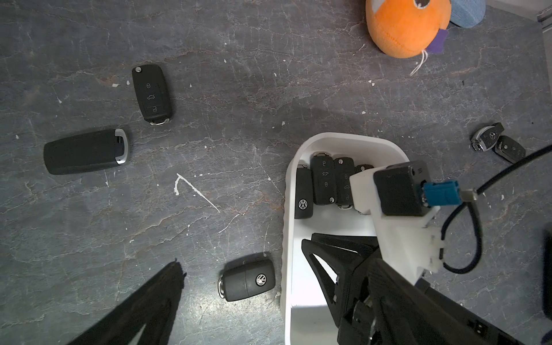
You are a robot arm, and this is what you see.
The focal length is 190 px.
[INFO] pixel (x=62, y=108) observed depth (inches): 8.8
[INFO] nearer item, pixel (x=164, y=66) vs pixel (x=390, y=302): pixel (x=390, y=302)
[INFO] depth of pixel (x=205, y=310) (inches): 9.2
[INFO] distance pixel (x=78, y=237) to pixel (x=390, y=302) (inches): 11.8
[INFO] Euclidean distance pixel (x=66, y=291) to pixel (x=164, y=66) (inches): 10.4
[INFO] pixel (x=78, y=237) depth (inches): 8.4
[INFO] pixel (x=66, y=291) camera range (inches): 8.1
